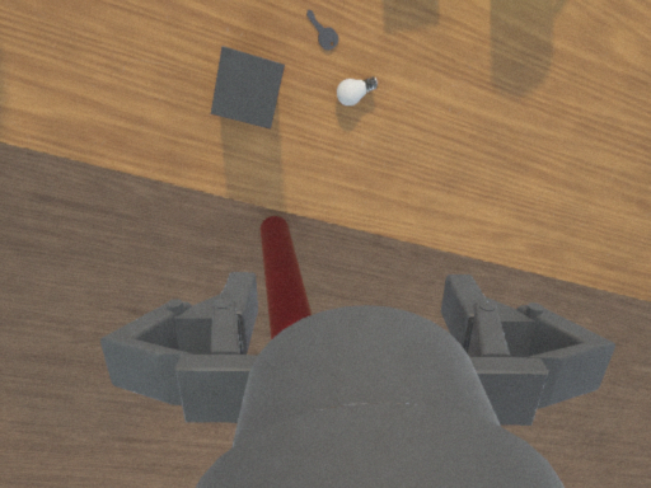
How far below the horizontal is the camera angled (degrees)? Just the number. 64
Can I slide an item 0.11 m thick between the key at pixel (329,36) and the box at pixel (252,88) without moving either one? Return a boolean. false
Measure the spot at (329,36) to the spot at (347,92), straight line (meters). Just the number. 0.06
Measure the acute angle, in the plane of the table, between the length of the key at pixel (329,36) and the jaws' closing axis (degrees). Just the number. 50
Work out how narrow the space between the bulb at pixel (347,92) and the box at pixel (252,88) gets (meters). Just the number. 0.07
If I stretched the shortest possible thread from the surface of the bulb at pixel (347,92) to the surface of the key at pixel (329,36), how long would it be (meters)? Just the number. 0.03
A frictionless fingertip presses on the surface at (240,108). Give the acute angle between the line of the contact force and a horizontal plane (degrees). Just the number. 90
